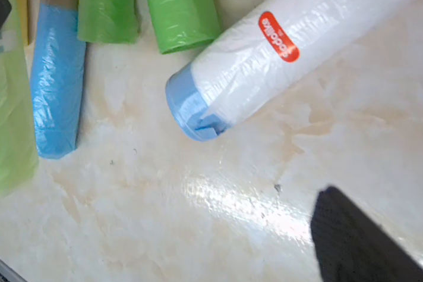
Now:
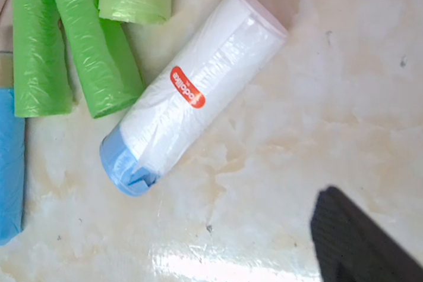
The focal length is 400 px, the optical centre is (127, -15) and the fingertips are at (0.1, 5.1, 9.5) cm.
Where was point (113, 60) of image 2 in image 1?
out of view
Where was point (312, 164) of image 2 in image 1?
[418, 144]
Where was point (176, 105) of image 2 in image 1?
[262, 54]
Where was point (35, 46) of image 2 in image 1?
out of view
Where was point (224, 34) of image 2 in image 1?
out of view
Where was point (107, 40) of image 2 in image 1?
out of view
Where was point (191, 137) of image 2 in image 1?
[273, 92]
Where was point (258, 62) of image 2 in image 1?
[375, 20]
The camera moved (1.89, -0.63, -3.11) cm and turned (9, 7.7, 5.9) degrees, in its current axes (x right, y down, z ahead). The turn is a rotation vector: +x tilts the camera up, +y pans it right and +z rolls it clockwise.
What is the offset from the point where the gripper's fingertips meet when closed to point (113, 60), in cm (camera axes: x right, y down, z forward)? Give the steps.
In image 1: out of view, so can't triangulate
Depth by eye ≈ 29.3 cm
Right of the camera ≈ -1.0 cm
Down from the camera ≈ 5.1 cm
From the fingertips = (right, down, depth) - fingertips = (-1.0, 5.1, 29.3) - (0.1, 5.1, 9.5) = (-1.1, 0.0, 19.8) cm
Between the fingers? no
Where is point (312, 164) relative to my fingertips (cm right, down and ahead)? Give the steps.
In image 1: (418, 144)
Lens distortion: small
Corrected for the turn = (418, 144) rotated by (-9, -7.7, -5.9) degrees = (376, 175)
Shift in x = 376 - 312 = 64 px
Pixels from centre = 376 - 127 = 249 px
Depth = (focal length × move right - pixels from centre × move ahead) / shift = (400 × 1.89 - 249 × (-3.11)) / 64 = (756 - (-774.39)) / 64 = 1530.39 / 64 = 23.9 cm
Right of the camera ≈ 11.1 cm
Down from the camera ≈ 10.0 cm
From the fingertips = (right, down, depth) - fingertips = (11.1, 10.0, 23.9) - (0.1, 5.1, 9.5) = (11.0, 4.9, 14.4) cm
Between the fingers? no
